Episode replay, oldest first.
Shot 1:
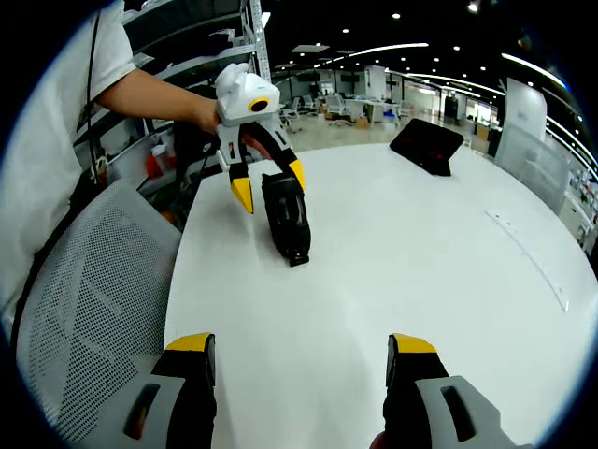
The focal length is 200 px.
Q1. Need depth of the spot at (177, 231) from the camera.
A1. The distance between the lens and the spot at (177, 231) is 32.9 centimeters.

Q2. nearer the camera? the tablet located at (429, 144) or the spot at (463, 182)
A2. Of the spot at (463, 182) and the tablet located at (429, 144), the one nearer the lens is the spot at (463, 182).

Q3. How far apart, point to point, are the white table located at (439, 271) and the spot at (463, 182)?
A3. Straight-line distance, the white table located at (439, 271) to the spot at (463, 182): 33.0 centimeters.

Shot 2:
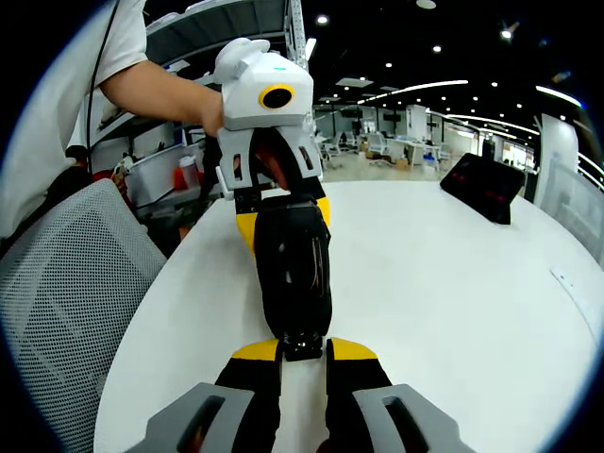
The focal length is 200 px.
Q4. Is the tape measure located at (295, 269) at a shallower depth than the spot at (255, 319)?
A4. Yes

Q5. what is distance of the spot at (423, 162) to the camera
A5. The z-distance from the camera to the spot at (423, 162) is 347.3 centimeters.

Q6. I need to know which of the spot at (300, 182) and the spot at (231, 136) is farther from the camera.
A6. From the camera's viewpoint, the farther of the spot at (300, 182) and the spot at (231, 136) is the spot at (300, 182).

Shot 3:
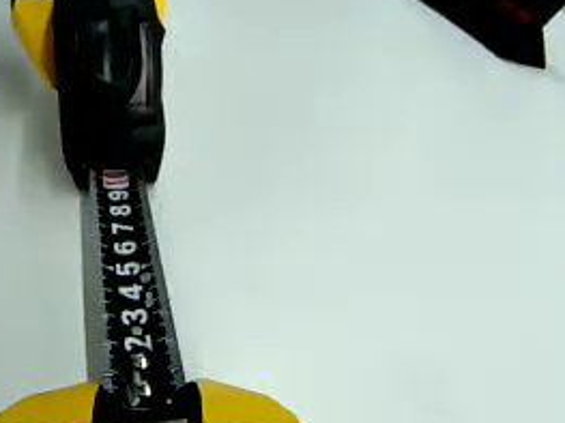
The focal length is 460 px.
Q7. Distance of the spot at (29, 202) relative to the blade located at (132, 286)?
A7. A straight line from the blade located at (132, 286) to the spot at (29, 202) would be 7.4 centimeters long.

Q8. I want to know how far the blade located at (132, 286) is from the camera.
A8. The blade located at (132, 286) appears at a camera distance of 13.8 centimeters.

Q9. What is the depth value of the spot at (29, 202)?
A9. Seen from the camera, the spot at (29, 202) lies at a depth of 17.3 centimeters.

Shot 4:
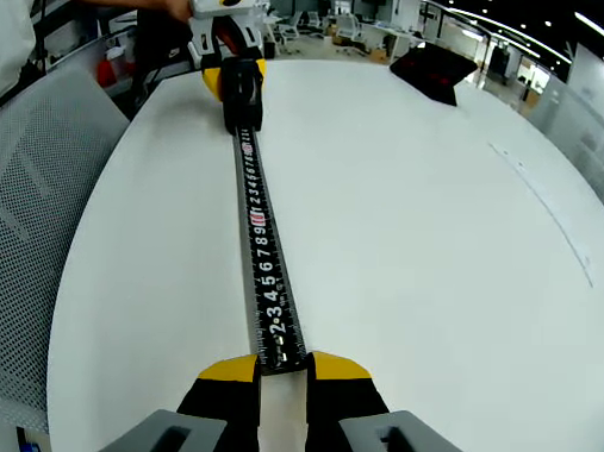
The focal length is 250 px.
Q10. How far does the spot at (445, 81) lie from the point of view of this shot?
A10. The spot at (445, 81) has a depth from the camera of 39.9 centimeters.

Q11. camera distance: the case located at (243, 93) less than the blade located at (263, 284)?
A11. No

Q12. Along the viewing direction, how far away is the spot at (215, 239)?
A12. The z-distance from the camera to the spot at (215, 239) is 17.2 centimeters.

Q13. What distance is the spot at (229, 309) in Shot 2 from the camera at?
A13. The camera depth at the spot at (229, 309) in Shot 2 is 16.4 centimeters.

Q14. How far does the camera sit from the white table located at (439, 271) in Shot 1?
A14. Seen from the camera, the white table located at (439, 271) in Shot 1 lies at a depth of 19.5 centimeters.

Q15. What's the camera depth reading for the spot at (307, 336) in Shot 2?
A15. The spot at (307, 336) in Shot 2 sits 11.7 centimeters from the camera.

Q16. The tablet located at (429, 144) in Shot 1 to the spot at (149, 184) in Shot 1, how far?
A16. From the tablet located at (429, 144) in Shot 1 to the spot at (149, 184) in Shot 1 it is 129.4 centimeters.

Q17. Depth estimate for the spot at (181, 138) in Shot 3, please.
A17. The photo places the spot at (181, 138) in Shot 3 at a depth of 22.5 centimeters.

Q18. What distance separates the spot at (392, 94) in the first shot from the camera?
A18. The spot at (392, 94) in the first shot is at a depth of 402.3 centimeters.

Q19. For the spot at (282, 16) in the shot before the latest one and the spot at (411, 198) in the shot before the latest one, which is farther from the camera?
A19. Between the spot at (282, 16) in the shot before the latest one and the spot at (411, 198) in the shot before the latest one, the greater distance from the camera belongs to the spot at (282, 16) in the shot before the latest one.

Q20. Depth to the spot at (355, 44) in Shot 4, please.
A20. The z-distance from the camera to the spot at (355, 44) in Shot 4 is 356.1 centimeters.

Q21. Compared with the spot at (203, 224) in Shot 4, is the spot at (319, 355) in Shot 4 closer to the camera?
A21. Yes

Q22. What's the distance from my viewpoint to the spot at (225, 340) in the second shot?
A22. The estimated depth of the spot at (225, 340) in the second shot from the camera is 13.3 centimeters.

